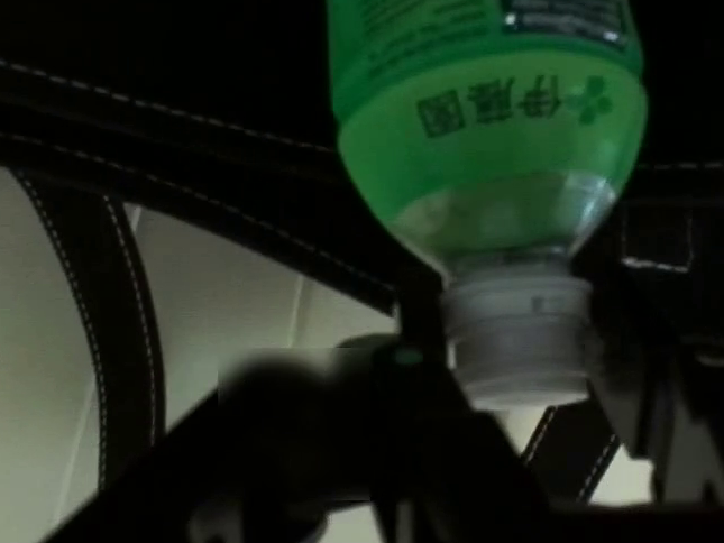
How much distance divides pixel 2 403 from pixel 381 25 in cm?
24.9

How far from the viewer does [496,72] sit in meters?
0.142

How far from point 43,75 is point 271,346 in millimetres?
191

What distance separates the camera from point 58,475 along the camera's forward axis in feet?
1.087

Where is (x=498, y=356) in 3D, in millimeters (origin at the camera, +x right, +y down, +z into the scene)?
(25, 15, 151)

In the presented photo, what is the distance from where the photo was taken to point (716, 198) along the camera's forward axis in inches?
7.23

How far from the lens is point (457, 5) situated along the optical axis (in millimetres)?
144

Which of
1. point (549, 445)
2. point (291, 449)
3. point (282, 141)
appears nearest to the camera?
point (291, 449)

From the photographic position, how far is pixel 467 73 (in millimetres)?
142

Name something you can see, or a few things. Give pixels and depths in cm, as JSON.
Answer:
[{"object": "green bottle", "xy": [492, 81], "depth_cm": 14.2}]

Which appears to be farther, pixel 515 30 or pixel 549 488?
pixel 549 488

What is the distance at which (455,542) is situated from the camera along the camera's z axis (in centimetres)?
8.4

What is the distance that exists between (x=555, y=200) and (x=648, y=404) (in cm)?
4.0

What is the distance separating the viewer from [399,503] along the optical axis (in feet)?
0.366

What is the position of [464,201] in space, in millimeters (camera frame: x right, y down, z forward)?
(19, -13, 152)

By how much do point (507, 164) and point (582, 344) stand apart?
36mm

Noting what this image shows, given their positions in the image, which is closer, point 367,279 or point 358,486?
point 358,486

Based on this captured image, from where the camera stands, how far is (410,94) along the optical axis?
0.147m
